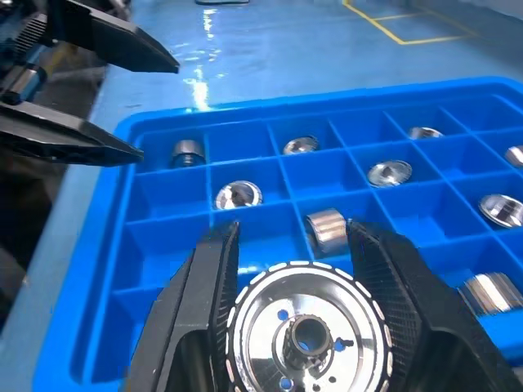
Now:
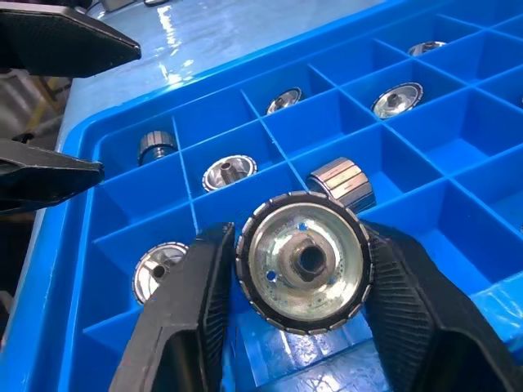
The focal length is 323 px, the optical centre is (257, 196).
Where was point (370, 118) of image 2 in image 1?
[364, 183]
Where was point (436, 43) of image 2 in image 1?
[434, 132]
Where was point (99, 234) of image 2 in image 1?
[131, 218]
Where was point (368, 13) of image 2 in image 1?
[386, 93]
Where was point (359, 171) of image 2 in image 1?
[343, 224]
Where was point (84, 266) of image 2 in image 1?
[119, 242]
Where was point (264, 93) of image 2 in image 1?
[285, 133]
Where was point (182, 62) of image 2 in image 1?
[217, 73]
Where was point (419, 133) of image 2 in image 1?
[398, 204]
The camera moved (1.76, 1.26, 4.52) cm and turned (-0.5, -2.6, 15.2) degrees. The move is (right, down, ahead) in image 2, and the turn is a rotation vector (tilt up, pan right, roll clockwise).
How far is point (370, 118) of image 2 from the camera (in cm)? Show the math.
Match in image 1: (364, 183)
Lens distortion: small
Corrected for the turn = (364, 183) rotated by (0.5, 2.6, -15.2) degrees = (373, 150)
Parallax in y = 150 - 118 = 32 px
Pixels from centre = 150 - 196 = -46 px
Depth = (focal length · move down - pixels from centre · move ahead) / parallax = (323 · 1.26 - (-46) · 4.52) / 32 = (406.98 - (-207.92)) / 32 = 614.9 / 32 = 19.2 cm
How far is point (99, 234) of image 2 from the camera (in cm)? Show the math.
Match in image 1: (131, 218)
Lens distortion: small
Corrected for the turn = (131, 218) rotated by (0.5, 2.6, -15.2) degrees = (157, 245)
Parallax in x = 157 - 99 = 58 px
Pixels from centre = 157 - 257 = -100 px
Depth = (focal length · move right - pixels from centre · move ahead) / parallax = (323 · 1.76 - (-100) · 4.52) / 58 = (568.48 - (-452)) / 58 = 1020.48 / 58 = 17.6 cm
